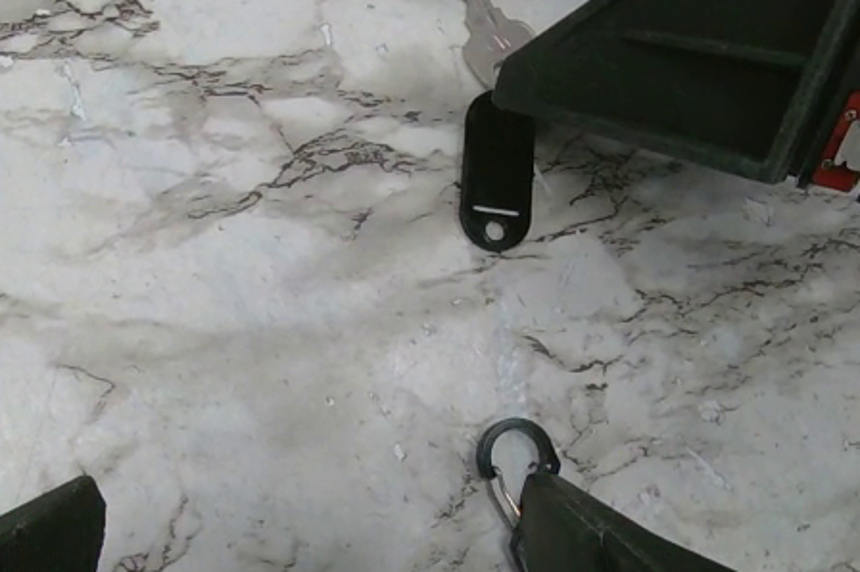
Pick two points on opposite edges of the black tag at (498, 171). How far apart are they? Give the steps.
Real span ≈ 2.2 cm
Opposite edges: (462, 169), (535, 175)
Span in pixels = √((535 − 462)² + (175 − 169)²) = 73 px
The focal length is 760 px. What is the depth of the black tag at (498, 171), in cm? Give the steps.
Depth = focal length × real span / span in pixels = 760 × 2.2 / 73 = 22.9 cm
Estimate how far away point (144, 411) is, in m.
0.199
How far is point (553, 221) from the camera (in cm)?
22.6
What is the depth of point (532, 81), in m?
0.199
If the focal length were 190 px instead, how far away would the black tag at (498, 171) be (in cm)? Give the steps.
Depth = focal length × real span / span in pixels = 190 × 2.2 / 73 = 5.7 cm
